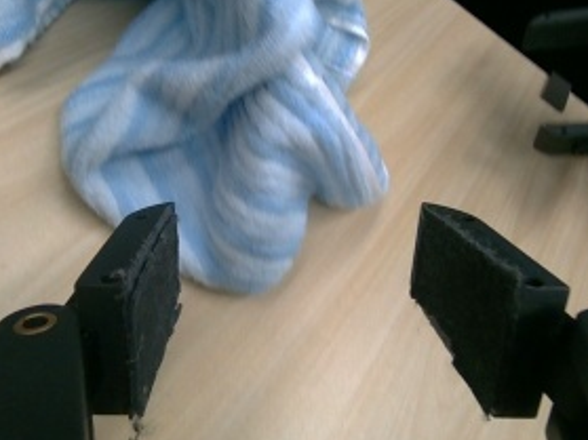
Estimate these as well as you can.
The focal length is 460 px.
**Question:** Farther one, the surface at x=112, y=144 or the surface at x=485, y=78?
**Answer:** the surface at x=485, y=78

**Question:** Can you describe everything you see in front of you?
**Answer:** I see a crumpled blue and white striped towel on a light wood-grain tabletop. My two black gripper jaws are open in the foreground, with nothing between their pads but bare table and the edge of the towel nearby. Some black parts are partly visible at the upper right, where the table ends against a dark background.

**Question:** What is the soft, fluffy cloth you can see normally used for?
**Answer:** Drying or wiping things

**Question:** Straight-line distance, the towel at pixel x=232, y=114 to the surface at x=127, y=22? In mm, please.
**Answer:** 124 mm

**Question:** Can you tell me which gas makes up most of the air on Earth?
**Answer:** Nitrogen

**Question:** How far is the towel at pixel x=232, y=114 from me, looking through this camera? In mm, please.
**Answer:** 168 mm

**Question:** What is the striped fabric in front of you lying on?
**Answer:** A light wood-grain surface

